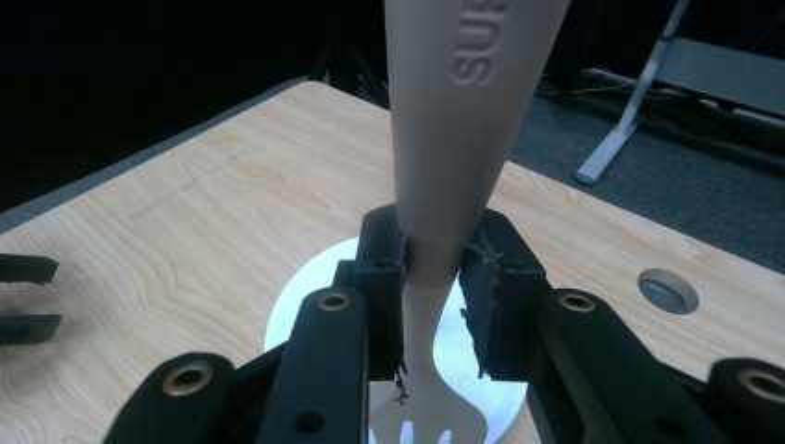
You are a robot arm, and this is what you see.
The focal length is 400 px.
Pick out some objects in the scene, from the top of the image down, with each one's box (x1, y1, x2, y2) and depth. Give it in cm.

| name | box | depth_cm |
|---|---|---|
| gray metal table leg | [574, 0, 689, 185] | 133.0 |
| white plate | [265, 239, 526, 442] | 30.2 |

